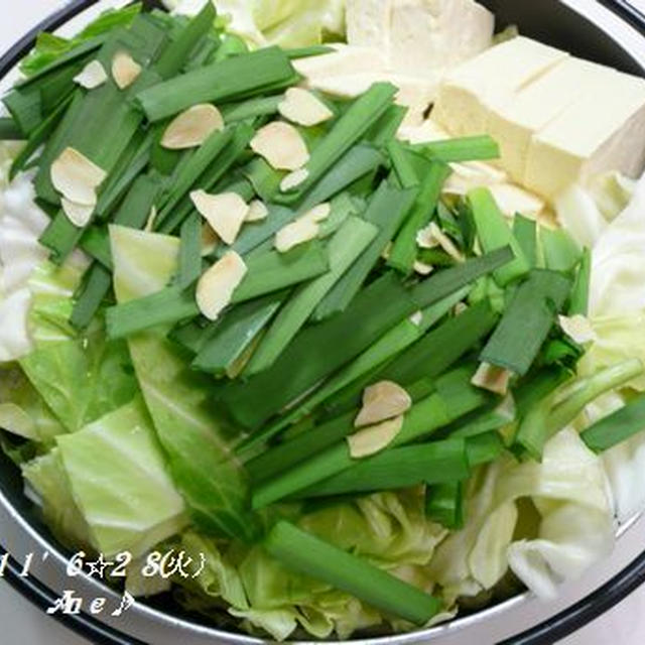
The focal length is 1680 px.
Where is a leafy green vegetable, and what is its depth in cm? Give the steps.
Location: (179, 396)
Edge pixels: (122, 227), (228, 535)
Span in the image = √((228 − 122)² + (535 − 227)²) = 326 px
True span ≈ 10.0 cm
Distance = focal length × true span / span in the image = 1680 × 10.0 / 326 = 51.5 cm
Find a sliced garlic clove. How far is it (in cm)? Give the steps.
Location: (220, 284)
Edge pixels: (203, 314), (237, 254)
Span in the image = √((237 − 203)² + (314 − 254)²) = 69 px
True span ≈ 2.1 cm
Distance = focal length × true span / span in the image = 1680 × 2.1 / 69 = 51.1 cm
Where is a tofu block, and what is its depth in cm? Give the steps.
Location: (491, 83)
Edge pixels: (436, 121), (546, 45)
Span in the image = √((546 − 436)² + (121 − 45)²) = 134 px
True span ≈ 4.6 cm
Distance = focal length × true span / span in the image = 1680 × 4.6 / 134 = 57.7 cm
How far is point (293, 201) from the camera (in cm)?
52.0
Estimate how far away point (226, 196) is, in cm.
51.9
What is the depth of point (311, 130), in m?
0.541
